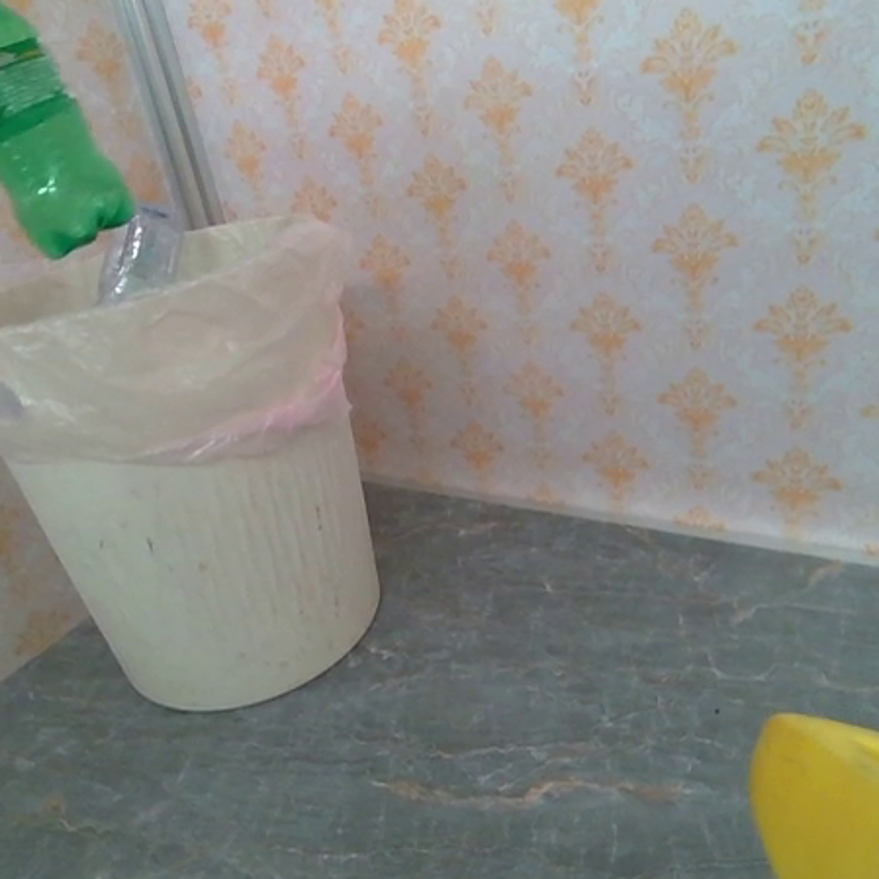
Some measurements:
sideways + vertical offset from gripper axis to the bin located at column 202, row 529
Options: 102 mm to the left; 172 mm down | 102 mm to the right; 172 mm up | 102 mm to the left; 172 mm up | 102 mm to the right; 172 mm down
102 mm to the left; 172 mm down
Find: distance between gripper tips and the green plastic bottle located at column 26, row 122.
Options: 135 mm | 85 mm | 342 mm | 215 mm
342 mm
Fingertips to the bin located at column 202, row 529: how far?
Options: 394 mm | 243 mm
394 mm
